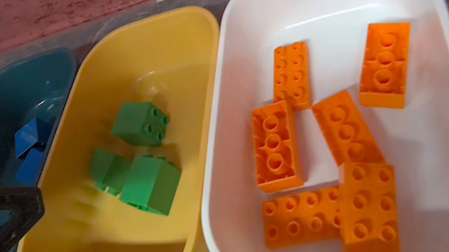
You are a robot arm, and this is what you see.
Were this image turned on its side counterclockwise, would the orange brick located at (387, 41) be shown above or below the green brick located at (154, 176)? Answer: above
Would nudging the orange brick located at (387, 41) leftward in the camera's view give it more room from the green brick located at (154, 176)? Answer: no
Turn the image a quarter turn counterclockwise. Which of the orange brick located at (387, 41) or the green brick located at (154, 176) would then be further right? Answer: the green brick
